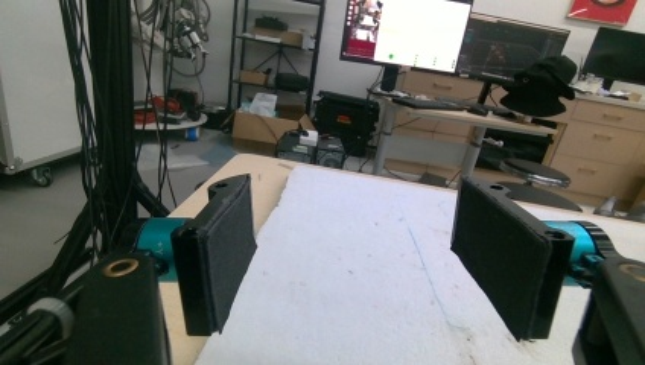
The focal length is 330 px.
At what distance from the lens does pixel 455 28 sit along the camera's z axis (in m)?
1.675

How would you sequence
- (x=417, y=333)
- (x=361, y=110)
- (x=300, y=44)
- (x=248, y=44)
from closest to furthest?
(x=417, y=333), (x=361, y=110), (x=300, y=44), (x=248, y=44)

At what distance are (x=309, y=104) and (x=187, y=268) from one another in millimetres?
3099

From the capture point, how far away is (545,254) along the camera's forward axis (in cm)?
7.1

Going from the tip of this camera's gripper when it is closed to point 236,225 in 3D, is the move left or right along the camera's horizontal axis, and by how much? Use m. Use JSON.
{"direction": "left", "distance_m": 0.033}

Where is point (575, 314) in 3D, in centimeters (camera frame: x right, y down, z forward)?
(18.5, 9.6, 23.9)

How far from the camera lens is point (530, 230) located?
76mm

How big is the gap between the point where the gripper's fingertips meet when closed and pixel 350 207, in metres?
0.238

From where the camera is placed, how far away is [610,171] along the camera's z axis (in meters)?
2.709

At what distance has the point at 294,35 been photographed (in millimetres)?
2971

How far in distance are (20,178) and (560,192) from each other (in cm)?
379.5

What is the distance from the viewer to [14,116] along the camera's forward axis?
59.22 inches

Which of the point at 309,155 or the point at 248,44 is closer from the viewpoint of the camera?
the point at 309,155

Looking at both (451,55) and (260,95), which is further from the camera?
(260,95)

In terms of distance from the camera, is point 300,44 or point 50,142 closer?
point 50,142

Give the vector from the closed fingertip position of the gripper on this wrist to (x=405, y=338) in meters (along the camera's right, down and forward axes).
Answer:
(0.039, 0.083, 0.078)

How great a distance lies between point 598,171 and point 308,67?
2698 mm

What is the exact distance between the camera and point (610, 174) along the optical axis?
8.915 ft

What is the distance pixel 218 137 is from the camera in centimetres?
292.2

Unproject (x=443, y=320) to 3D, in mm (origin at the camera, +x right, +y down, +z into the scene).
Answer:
(77, 88, 211)

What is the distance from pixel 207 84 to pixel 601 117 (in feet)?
11.203

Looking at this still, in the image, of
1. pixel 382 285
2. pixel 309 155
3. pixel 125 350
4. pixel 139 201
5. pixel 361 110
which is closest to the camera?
pixel 125 350

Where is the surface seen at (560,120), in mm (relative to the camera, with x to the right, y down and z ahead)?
(1912, -496, 2634)

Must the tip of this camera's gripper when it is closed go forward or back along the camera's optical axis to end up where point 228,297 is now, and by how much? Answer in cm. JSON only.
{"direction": "back", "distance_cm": 2.9}

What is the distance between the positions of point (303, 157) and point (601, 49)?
2.873 metres

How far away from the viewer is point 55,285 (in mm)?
995

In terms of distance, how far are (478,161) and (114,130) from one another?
8.161 feet
